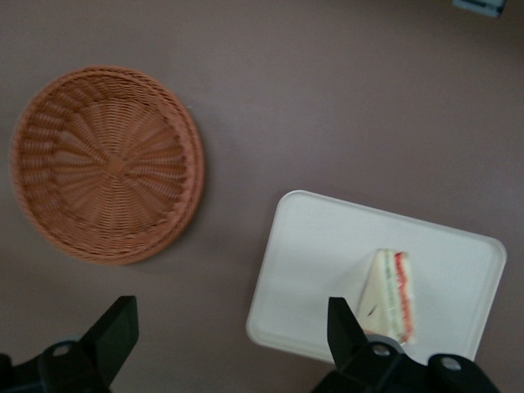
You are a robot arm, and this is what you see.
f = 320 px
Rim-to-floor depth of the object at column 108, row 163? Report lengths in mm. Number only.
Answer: 45
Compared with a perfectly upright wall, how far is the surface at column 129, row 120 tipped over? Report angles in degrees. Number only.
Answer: 89
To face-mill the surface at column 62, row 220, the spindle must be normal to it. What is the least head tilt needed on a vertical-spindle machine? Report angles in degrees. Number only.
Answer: 54
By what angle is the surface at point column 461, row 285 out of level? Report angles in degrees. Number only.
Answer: 0
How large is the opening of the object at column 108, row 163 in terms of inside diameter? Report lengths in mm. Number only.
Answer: 273
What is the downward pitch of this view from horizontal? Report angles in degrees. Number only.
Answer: 86
